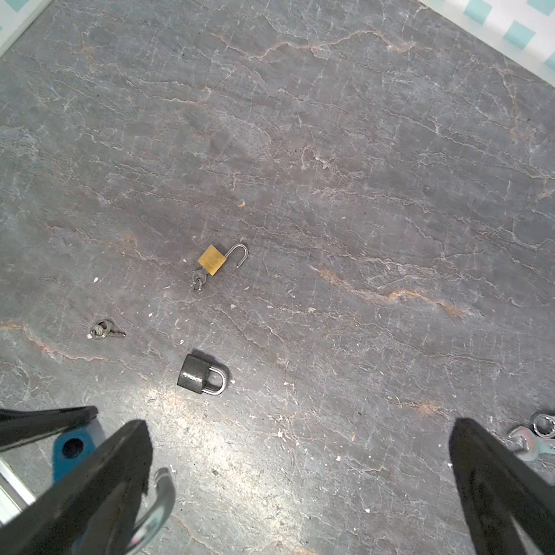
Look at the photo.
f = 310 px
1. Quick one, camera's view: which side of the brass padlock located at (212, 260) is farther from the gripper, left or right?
left
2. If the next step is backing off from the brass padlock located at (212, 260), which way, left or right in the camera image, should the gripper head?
right
